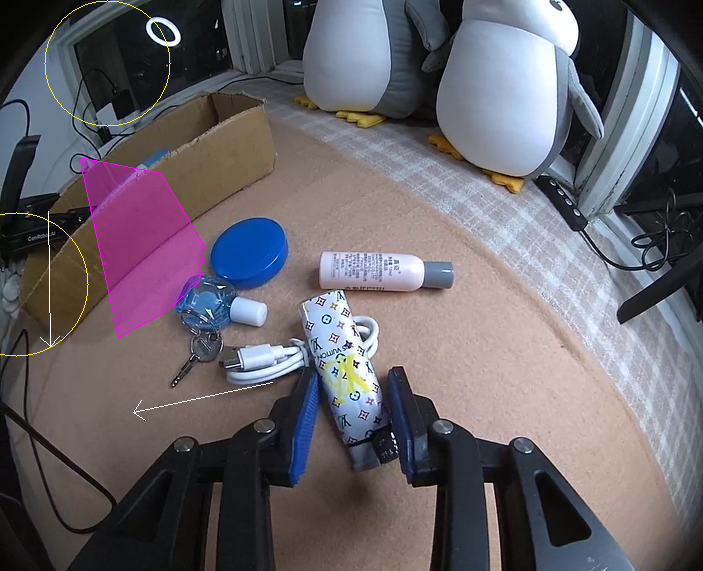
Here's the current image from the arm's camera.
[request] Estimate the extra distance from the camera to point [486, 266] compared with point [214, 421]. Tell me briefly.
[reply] Relative to point [214, 421], point [486, 266] is further back by 4.0 centimetres.
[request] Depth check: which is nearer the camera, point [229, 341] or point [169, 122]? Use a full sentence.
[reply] Comparing point [229, 341] with point [169, 122], the nearer to the camera is point [229, 341].
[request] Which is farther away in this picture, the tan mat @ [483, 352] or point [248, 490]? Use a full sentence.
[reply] Seen from the camera, of the tan mat @ [483, 352] and point [248, 490] the further one is the tan mat @ [483, 352].
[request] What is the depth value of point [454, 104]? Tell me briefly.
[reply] Along the camera's viewing axis, point [454, 104] is 17.2 centimetres out.
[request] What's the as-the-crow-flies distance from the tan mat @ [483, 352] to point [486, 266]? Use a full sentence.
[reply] The actual distance between the tan mat @ [483, 352] and point [486, 266] is close to 5.8 centimetres.
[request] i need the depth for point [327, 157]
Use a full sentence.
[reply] Seen from the camera, point [327, 157] lies at a depth of 21.7 centimetres.
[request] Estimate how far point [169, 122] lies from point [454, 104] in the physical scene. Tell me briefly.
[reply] From point [454, 104] to point [169, 122] it is 30.4 centimetres.
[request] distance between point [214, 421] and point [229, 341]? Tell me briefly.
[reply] The 3D distance between point [214, 421] and point [229, 341] comes to 4.4 centimetres.
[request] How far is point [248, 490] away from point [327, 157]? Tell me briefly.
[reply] Point [248, 490] and point [327, 157] sit about 24.3 centimetres from each other.
